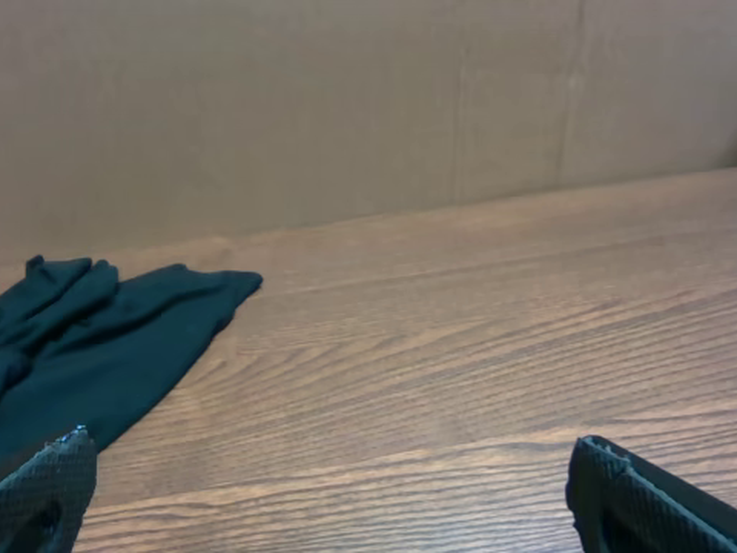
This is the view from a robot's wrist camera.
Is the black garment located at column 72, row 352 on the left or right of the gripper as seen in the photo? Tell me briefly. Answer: Should be left.
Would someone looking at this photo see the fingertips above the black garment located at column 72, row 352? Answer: No.
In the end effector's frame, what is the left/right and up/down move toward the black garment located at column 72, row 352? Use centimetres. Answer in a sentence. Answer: You'd move 21.3 cm left and 16.1 cm down.
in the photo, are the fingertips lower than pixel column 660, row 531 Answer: No.
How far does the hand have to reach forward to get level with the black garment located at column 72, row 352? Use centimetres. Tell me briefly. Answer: 26.5 cm along the approach axis.
